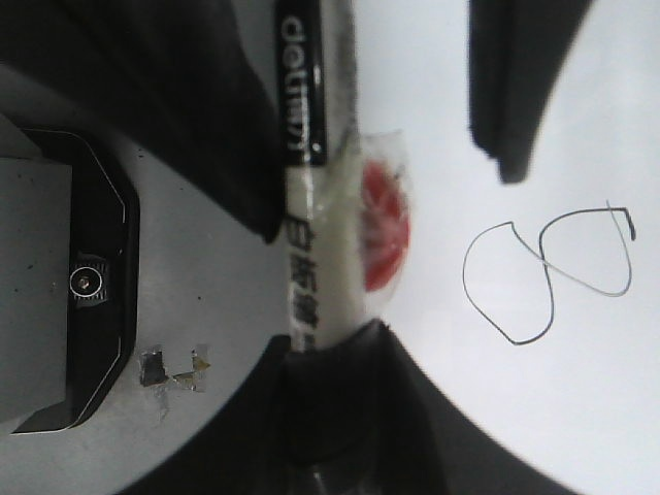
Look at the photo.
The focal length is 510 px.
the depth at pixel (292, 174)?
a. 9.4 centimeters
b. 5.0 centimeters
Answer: a
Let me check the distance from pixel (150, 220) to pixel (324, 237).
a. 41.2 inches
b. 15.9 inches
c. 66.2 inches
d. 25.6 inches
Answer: a
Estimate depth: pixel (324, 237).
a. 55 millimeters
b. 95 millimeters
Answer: b
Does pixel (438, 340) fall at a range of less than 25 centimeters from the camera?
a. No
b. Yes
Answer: a
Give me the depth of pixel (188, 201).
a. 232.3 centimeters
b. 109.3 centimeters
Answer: b
